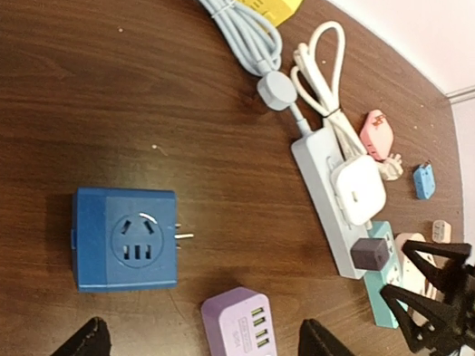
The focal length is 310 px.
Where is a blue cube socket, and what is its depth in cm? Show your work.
Location: (124, 239)
Opposite edges: (124, 188), (124, 290)
Apparent size = 290 - 188 = 102 px
Actual size ~ 5.8 cm
Depth = focal length * actual size / apparent size = 310 * 5.8 / 102 = 17.6 cm
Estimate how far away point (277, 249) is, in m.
0.287
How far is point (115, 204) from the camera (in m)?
0.165
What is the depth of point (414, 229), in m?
0.434
